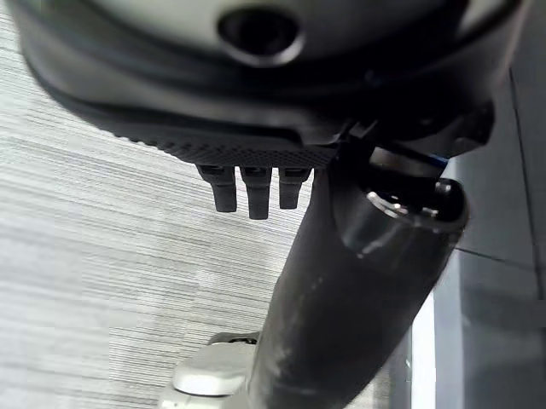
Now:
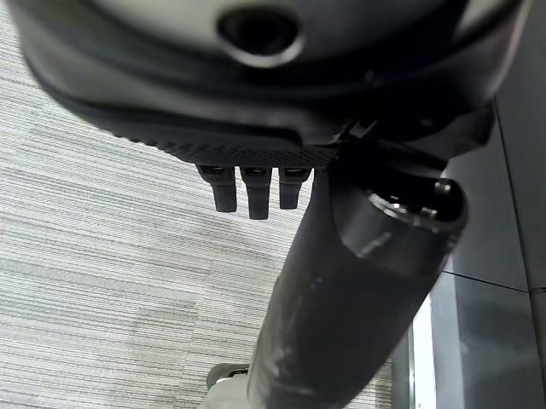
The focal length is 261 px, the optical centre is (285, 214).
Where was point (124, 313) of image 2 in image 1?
[125, 281]
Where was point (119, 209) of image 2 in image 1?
[120, 180]
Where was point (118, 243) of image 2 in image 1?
[119, 213]
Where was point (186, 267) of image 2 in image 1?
[187, 239]
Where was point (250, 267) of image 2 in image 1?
[251, 242]
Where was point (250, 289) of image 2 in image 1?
[250, 263]
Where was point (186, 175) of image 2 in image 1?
hidden
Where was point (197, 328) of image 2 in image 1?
[198, 298]
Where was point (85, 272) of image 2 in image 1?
[87, 241]
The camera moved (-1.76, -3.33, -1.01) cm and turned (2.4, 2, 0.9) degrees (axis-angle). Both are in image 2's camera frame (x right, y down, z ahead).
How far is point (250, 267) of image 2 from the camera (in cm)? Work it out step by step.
Same point in image 1: (251, 242)
Lens distortion: small
With the camera's turn undone = (251, 242) rotated by (-2.4, -2, -0.9) degrees = (242, 254)
Parallax in y = 254 - 267 = -13 px
Pixels from centre = 254 - 214 = 40 px
Depth = (focal length × move down - pixels from centre × move ahead) / parallax = (261 × (-3.33) - 40 × (-1.01)) / (-13) = (-869.13 - (-40.4)) / (-13) = -828.73 / (-13) = 63.7 cm
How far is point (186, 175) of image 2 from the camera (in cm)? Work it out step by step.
Same point in image 1: hidden, so can't triangulate
Estimated depth ≈ 64.7 cm
